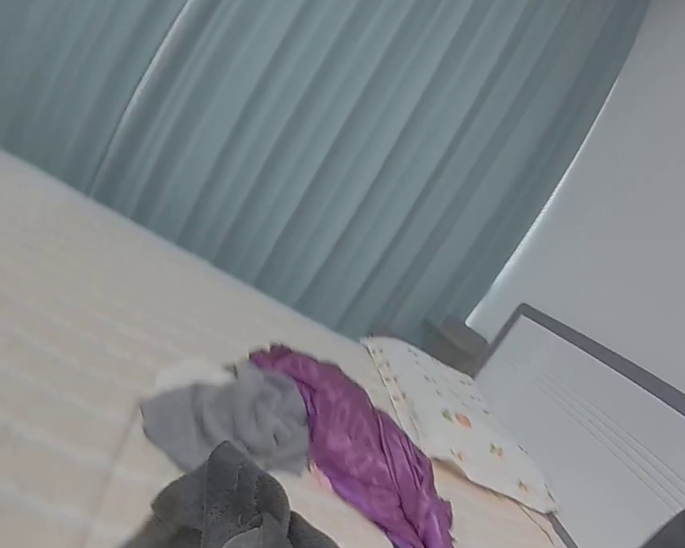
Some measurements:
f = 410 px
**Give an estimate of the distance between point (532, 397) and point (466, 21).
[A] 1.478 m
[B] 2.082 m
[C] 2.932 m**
[A]

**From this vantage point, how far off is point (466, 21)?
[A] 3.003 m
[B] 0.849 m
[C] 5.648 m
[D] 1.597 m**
[D]

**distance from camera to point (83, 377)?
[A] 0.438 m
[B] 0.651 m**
[A]

